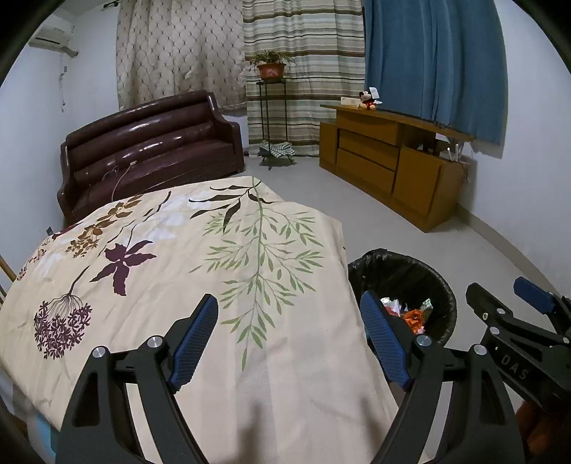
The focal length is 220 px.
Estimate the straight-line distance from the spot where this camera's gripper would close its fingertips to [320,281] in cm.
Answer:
11.9

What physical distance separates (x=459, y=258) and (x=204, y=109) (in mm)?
2794

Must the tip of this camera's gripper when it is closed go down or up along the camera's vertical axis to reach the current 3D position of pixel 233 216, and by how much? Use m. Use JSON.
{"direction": "up", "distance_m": 0.074}

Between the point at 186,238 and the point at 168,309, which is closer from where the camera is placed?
the point at 168,309

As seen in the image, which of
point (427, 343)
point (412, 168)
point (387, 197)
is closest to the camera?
point (427, 343)

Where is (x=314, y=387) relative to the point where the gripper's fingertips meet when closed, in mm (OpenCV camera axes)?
(21, 88, 22)

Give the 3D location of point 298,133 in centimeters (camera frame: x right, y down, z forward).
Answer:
(11.0, -121.1, 229.4)

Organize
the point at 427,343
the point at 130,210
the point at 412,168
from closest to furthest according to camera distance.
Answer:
the point at 427,343 → the point at 130,210 → the point at 412,168

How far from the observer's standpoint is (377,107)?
1454 mm

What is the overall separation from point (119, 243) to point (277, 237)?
29.5 centimetres

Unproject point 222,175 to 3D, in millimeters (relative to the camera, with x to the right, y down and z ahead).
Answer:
(-657, -642, 2036)

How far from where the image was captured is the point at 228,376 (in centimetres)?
16.1

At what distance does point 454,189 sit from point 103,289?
1.759 meters

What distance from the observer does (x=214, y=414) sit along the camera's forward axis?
0.130 meters

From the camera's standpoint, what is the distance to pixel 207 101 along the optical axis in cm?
207.1

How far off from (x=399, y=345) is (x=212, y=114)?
104.29 inches

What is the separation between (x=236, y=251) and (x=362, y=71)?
7.960 feet

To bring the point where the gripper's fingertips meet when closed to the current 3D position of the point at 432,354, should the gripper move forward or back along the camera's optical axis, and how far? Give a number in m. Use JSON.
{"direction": "back", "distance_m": 0.070}

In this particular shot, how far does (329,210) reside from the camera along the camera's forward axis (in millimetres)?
1531

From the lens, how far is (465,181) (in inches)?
45.71

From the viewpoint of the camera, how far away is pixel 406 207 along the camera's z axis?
4.478ft

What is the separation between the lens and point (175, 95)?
5.964 ft

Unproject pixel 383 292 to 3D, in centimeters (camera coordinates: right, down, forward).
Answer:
(20.6, 11.5, 44.0)

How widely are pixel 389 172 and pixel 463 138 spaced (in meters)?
0.634

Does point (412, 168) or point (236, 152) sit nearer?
point (412, 168)

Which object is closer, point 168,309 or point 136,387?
point 136,387

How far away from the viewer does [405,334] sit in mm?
75
